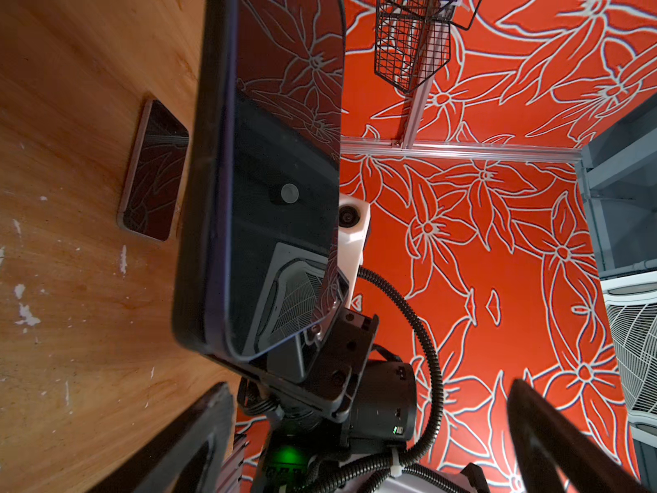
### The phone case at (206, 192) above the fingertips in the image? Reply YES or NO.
YES

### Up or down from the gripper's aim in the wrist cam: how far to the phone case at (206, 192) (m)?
up 0.065 m

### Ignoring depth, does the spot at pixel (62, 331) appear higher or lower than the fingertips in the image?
higher

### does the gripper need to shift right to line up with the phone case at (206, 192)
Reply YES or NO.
NO

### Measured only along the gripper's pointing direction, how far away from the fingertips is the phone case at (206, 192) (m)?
0.007 m

